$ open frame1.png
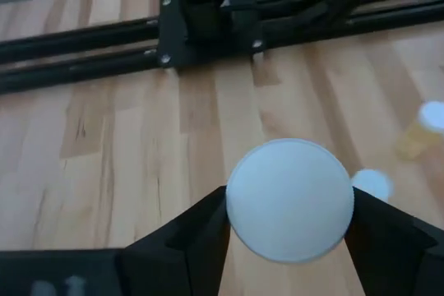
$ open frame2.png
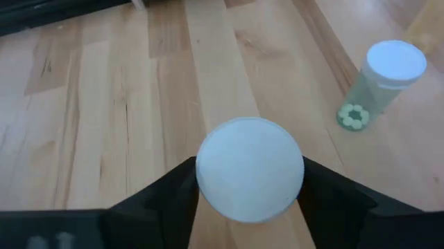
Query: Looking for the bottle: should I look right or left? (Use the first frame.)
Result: Right
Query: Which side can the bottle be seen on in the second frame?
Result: Right
